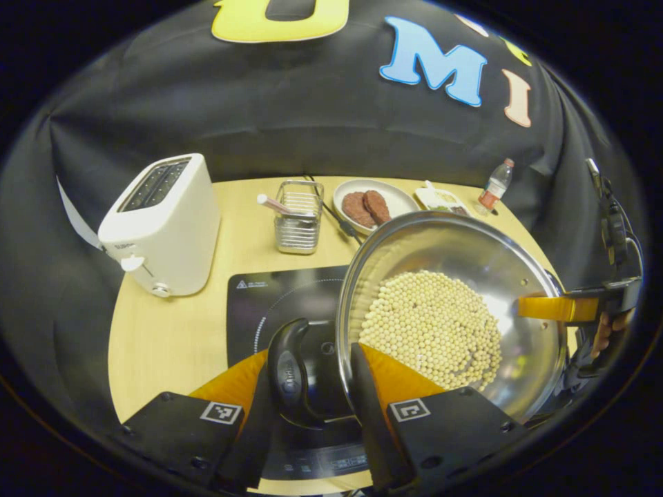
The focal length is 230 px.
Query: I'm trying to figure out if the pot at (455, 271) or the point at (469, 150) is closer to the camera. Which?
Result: The pot at (455, 271).
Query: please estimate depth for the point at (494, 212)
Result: 64.5cm.
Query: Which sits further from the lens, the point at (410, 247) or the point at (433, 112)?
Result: The point at (433, 112).
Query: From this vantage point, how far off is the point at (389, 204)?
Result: 54.2cm.
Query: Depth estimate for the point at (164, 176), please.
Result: 22.9cm.
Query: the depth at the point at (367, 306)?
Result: 19.6cm.
